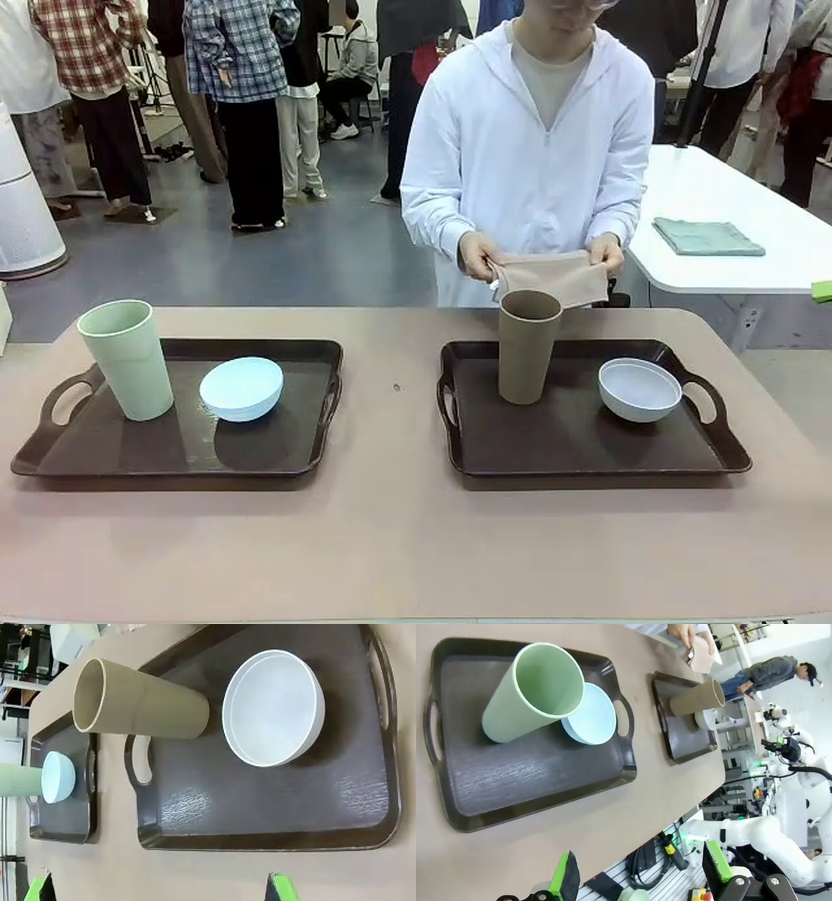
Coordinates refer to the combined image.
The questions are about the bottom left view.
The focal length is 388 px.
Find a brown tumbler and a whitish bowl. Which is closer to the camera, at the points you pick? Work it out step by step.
Brown tumbler: at (141, 705), depth ≈ 43.0 cm
Whitish bowl: at (275, 707), depth ≈ 38.6 cm
Depths: 38.6 < 43.0
Closer: whitish bowl
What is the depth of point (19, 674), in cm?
305.4
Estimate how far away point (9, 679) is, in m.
2.953
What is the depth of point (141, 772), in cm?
63.2
